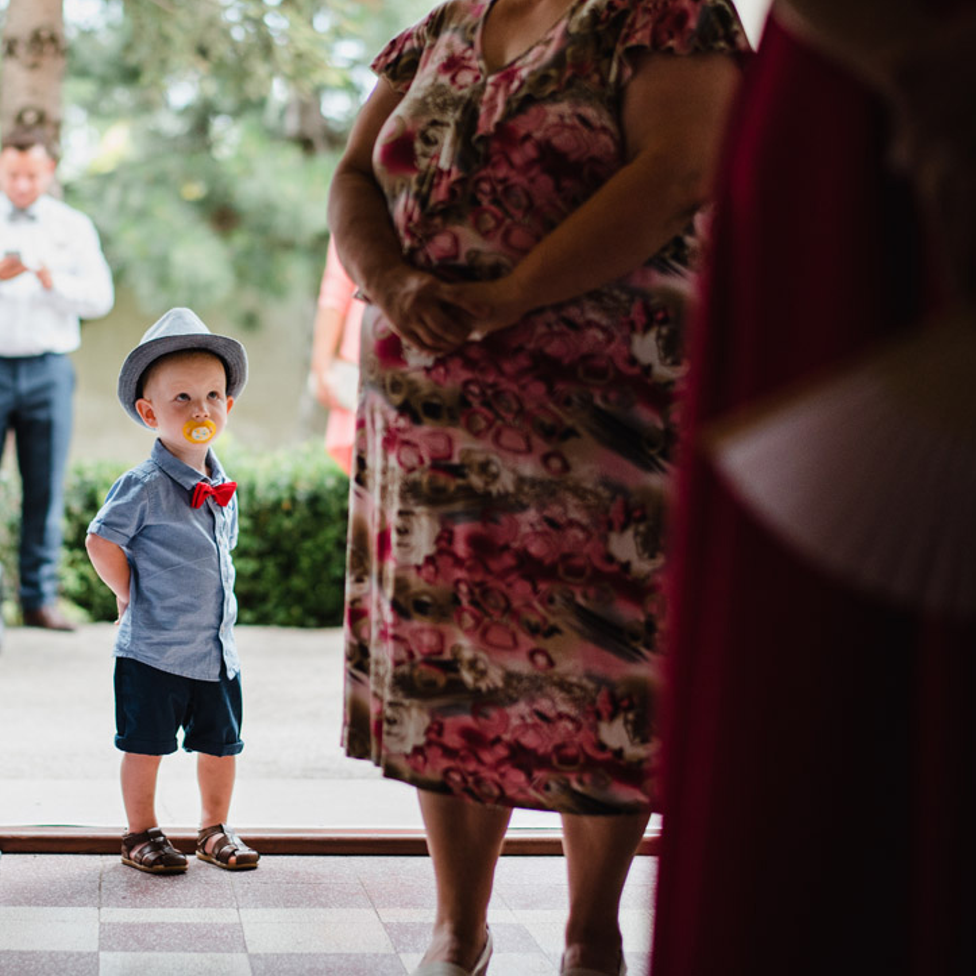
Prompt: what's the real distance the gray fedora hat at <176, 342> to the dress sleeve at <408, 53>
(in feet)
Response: 3.3

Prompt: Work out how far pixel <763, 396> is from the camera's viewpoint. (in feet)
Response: 8.2

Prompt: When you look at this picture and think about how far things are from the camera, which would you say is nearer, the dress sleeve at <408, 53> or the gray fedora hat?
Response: dress sleeve

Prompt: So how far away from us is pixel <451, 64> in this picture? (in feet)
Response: 11.0

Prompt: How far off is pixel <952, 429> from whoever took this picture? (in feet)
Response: 7.8

